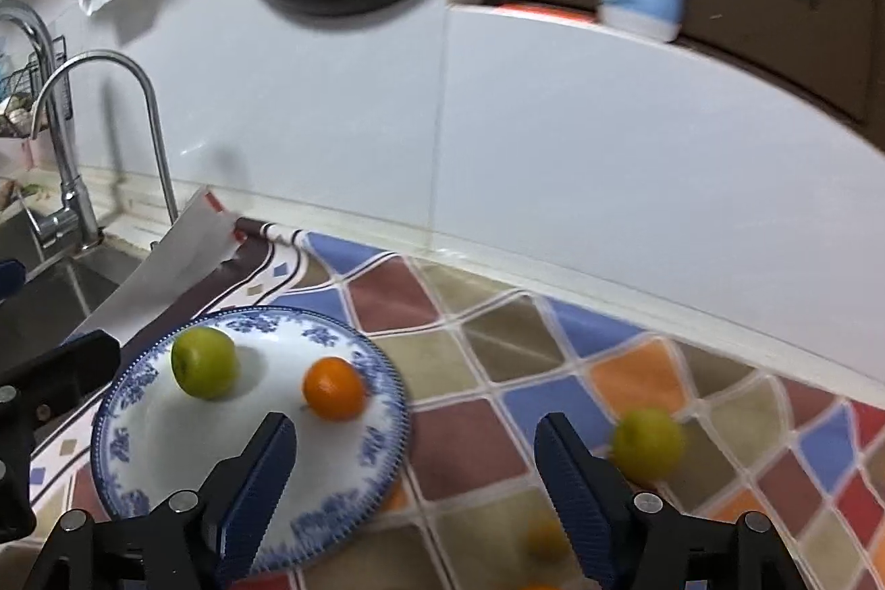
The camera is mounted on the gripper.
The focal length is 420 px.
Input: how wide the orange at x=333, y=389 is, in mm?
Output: Approx. 38 mm.
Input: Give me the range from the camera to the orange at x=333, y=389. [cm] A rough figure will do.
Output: Approx. 24 cm.
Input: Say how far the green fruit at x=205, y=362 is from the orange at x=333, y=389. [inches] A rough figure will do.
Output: Approx. 4 in.
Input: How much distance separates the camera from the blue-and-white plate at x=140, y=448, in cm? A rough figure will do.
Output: Approx. 22 cm.
